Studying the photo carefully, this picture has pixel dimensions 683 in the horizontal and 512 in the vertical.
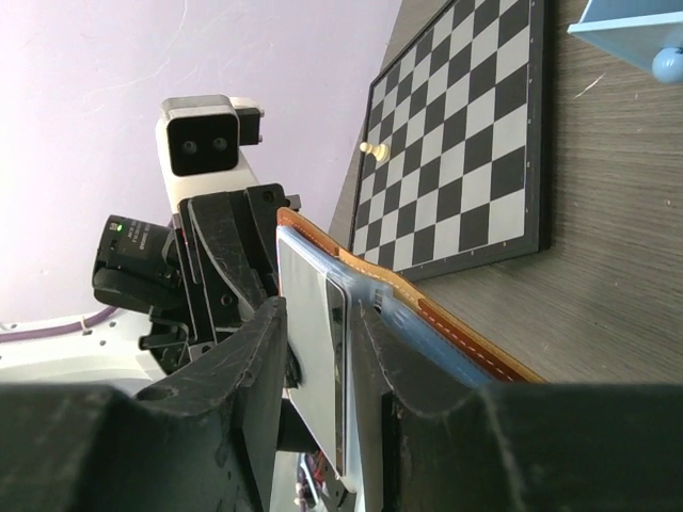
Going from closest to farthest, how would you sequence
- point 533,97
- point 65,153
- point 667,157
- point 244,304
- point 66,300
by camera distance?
1. point 244,304
2. point 667,157
3. point 533,97
4. point 65,153
5. point 66,300

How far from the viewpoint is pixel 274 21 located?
708mm

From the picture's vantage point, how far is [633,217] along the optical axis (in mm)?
277

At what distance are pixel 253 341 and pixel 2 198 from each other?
745mm

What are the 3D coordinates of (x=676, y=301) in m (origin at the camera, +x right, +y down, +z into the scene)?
(0.175, 0.024, 0.244)

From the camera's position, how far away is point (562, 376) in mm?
295

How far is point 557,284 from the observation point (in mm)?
316

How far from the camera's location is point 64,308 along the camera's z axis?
0.72 meters

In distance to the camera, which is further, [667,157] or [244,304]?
[667,157]

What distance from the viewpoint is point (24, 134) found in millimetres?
648

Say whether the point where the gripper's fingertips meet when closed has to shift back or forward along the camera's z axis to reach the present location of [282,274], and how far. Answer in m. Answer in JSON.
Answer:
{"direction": "forward", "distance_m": 0.047}

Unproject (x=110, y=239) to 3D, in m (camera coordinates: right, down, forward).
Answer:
(-0.162, -0.012, 0.316)

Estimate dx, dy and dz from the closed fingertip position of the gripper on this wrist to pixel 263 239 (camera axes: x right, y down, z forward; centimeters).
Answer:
(-3.6, -2.6, 10.6)

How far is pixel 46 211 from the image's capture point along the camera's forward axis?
26.89 inches

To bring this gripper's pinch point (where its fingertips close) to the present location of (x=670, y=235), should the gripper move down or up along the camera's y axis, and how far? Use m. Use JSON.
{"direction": "up", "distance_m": 0.029}

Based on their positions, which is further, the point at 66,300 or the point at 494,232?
the point at 66,300

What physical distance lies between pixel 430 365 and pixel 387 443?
30 millimetres

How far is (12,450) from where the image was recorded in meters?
0.03

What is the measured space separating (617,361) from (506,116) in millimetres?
203

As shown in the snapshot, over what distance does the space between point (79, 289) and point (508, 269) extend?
2.158ft

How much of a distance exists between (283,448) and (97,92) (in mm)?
563

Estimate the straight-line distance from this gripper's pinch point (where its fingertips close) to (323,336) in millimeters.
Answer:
22

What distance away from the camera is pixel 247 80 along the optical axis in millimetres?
719

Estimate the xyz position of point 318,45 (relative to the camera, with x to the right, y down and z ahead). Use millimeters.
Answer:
(-37, -338, 736)

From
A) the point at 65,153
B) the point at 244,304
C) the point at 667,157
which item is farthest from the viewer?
the point at 65,153

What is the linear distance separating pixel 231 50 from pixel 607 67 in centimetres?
55.2

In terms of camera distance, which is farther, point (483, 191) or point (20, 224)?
point (20, 224)
